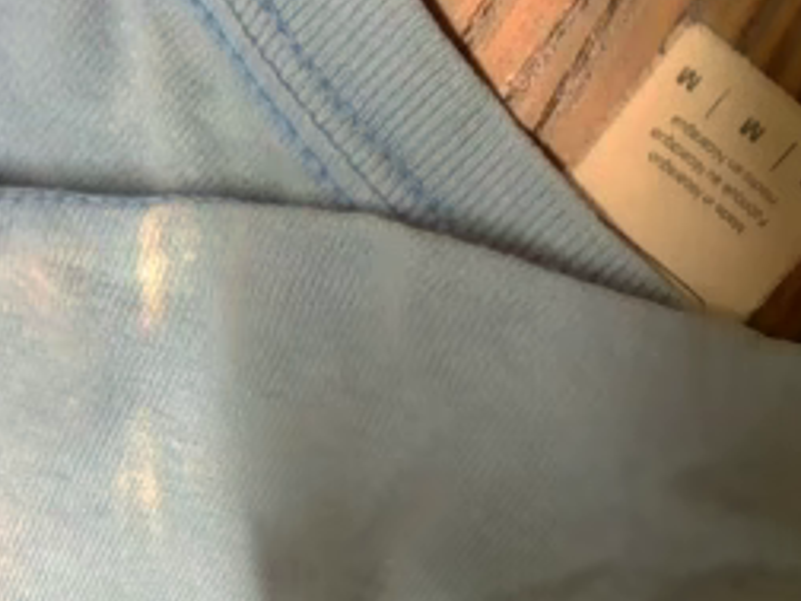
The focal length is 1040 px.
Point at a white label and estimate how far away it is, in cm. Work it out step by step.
Location: (723, 176)
Opposite edges: (650, 253), (787, 94)
Size in pixels = sqrt((787 - 650)^2 + (253 - 94)^2) = 210 px
Actual size ≈ 2.2 cm
Depth = focal length * actual size / size in pixels = 1040 * 2.2 / 210 = 10.9 cm
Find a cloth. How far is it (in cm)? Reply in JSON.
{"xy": [135, 383], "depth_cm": 13.1}
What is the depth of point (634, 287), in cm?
11.9
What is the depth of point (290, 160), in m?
0.120
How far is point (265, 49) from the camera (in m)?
0.116
